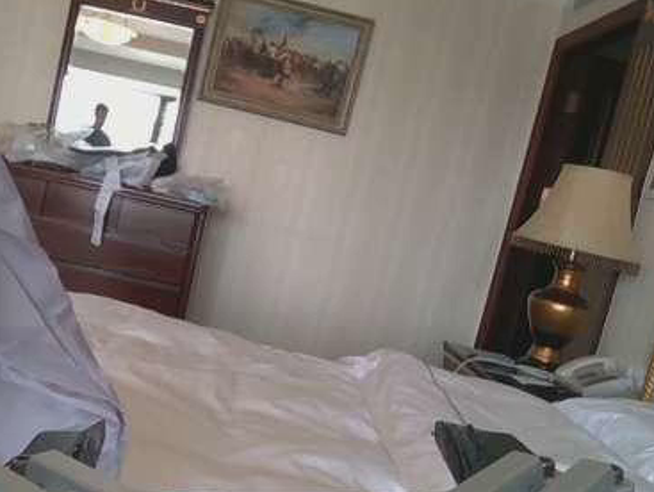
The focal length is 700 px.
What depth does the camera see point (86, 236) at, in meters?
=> 3.192 meters
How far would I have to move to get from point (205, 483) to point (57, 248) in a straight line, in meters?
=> 2.577 meters
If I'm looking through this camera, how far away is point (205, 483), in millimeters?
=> 863 millimeters
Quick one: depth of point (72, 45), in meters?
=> 3.529 meters
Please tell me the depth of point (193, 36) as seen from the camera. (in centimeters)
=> 360.7 centimeters
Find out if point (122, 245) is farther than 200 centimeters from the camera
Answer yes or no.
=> yes
